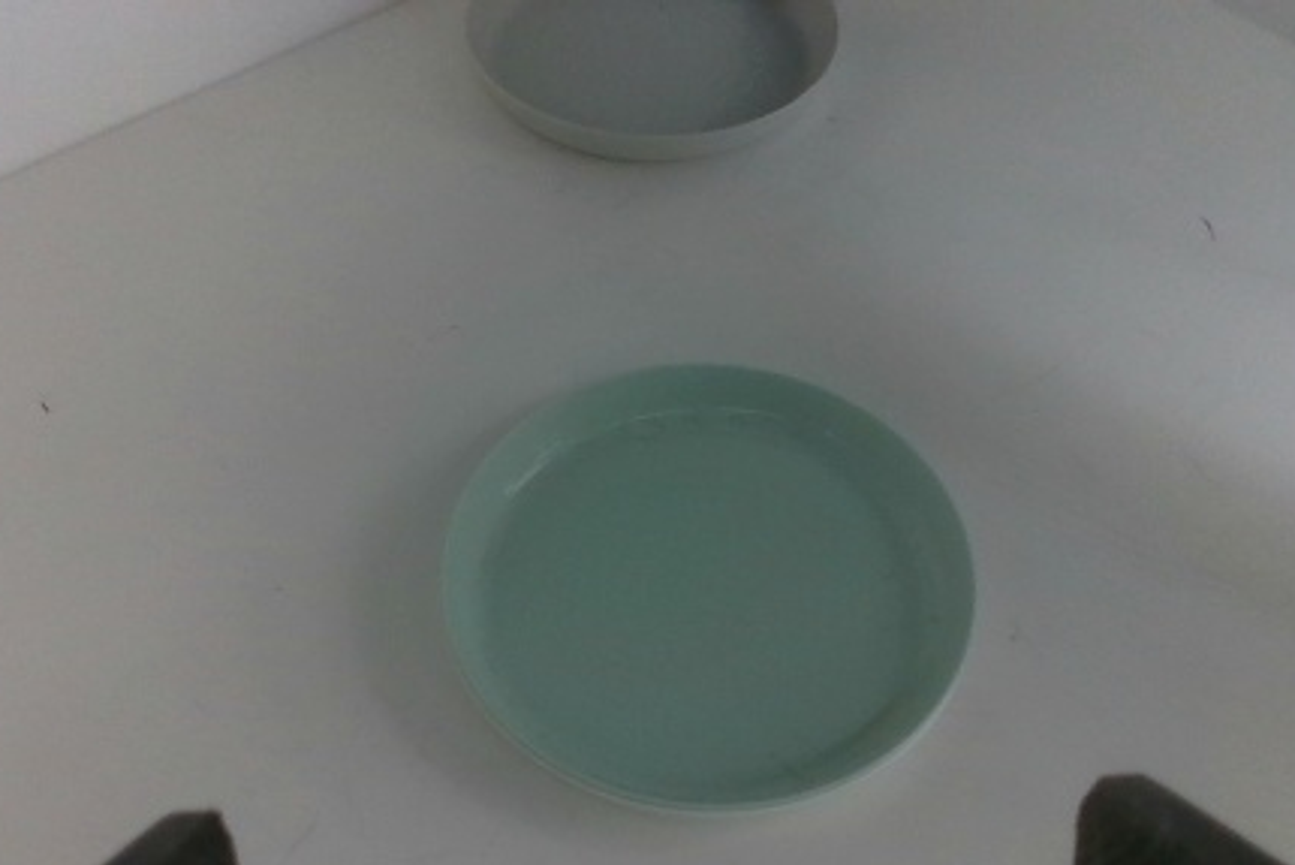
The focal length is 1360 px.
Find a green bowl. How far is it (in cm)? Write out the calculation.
Pixel: (706, 562)
Edges: (447, 587), (971, 587)
Apparent size = 971 − 447 = 524 px
Real size ≈ 18.0 cm
Distance from the camera = focal length × real size ÷ apparent size = 1360 × 18.0 ÷ 524 = 46.7 cm
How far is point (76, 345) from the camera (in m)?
0.579
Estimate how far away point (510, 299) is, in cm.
60.4
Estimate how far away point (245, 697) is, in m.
0.471
